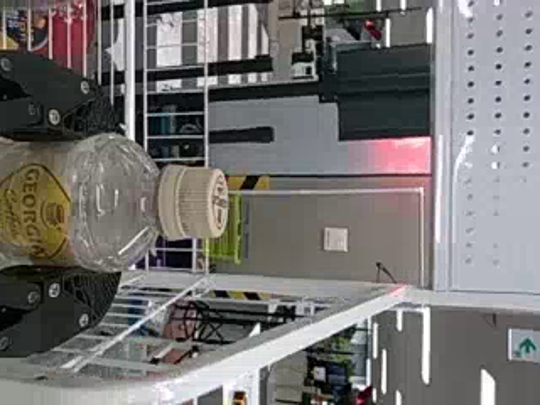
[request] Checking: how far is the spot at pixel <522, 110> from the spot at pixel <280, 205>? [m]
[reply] 1.75
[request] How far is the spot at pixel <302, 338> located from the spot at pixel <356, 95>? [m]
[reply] 1.20
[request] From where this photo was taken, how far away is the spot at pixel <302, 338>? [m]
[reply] 0.26
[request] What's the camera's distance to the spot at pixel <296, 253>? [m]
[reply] 2.08
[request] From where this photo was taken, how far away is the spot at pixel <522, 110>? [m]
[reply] 0.37
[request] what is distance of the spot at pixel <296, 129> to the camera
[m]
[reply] 2.14
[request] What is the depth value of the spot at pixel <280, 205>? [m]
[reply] 2.11
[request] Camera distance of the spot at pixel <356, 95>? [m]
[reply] 1.32
